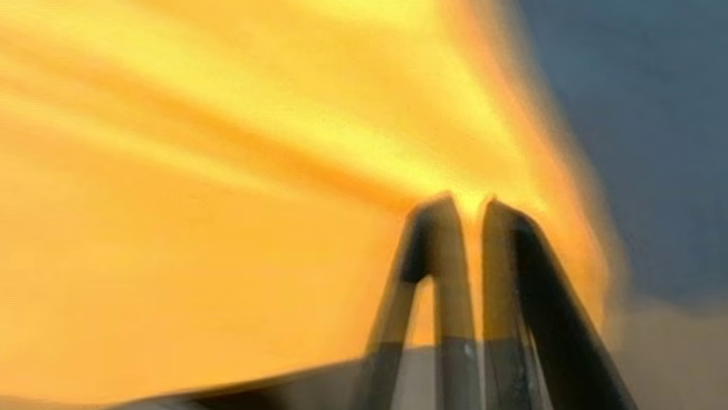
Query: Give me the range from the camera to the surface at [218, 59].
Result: 0.230 m
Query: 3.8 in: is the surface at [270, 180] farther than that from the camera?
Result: yes
